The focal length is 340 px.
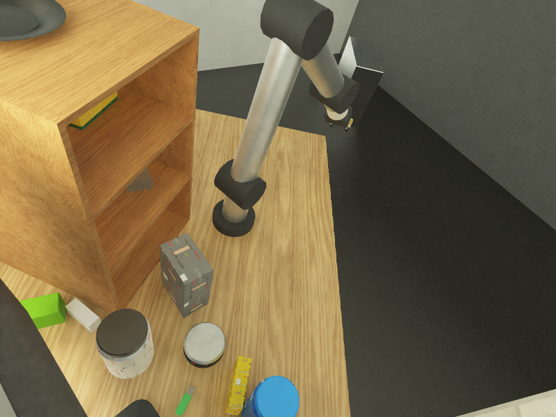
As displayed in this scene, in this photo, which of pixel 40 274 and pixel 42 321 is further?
pixel 40 274

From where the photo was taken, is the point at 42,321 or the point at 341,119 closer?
the point at 42,321

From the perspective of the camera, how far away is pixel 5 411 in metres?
0.18

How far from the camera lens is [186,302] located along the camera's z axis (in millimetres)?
695

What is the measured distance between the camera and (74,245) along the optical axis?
0.54 metres

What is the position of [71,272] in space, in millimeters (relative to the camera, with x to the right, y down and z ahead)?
(-381, 117, 631)

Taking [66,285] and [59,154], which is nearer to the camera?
[59,154]

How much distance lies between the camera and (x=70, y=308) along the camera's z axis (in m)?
0.68

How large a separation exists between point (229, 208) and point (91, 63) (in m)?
0.49

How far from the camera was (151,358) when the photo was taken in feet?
2.20

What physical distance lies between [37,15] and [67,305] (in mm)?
514

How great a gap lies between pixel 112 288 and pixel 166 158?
0.30 meters

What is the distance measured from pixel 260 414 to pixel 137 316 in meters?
0.26

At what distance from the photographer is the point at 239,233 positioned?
899 millimetres

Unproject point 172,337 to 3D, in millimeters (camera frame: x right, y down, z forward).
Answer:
(-223, 271, 719)

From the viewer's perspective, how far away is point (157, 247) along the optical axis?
833 millimetres

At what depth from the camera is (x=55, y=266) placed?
639 mm
